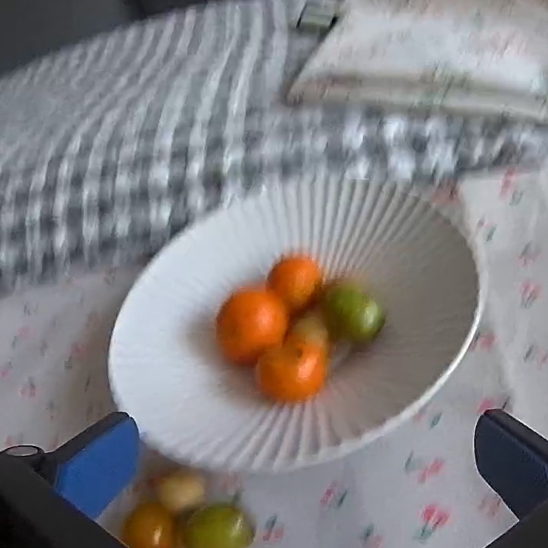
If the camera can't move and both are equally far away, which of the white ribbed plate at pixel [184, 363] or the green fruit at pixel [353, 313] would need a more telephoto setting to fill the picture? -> the green fruit
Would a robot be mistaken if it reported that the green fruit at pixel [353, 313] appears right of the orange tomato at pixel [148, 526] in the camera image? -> no
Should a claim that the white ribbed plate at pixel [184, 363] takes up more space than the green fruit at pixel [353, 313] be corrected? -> no
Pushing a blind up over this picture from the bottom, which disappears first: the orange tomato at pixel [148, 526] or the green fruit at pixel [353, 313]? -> the orange tomato
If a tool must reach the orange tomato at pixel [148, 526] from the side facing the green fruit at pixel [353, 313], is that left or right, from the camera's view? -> right
